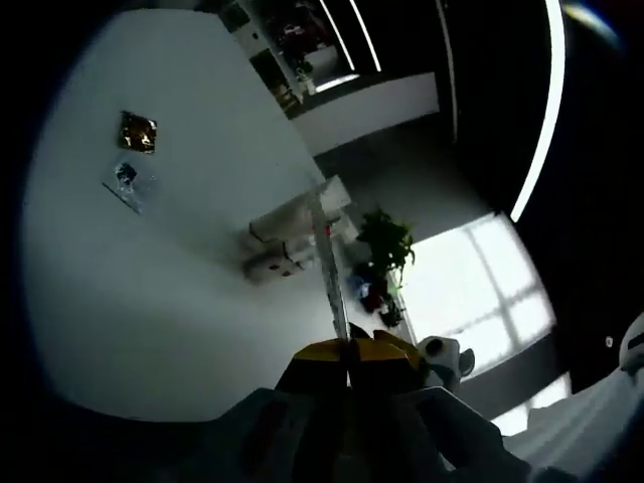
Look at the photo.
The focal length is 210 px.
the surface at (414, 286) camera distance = 2.29 m
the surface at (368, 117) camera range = 2.44 m
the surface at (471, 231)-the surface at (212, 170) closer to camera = the surface at (212, 170)
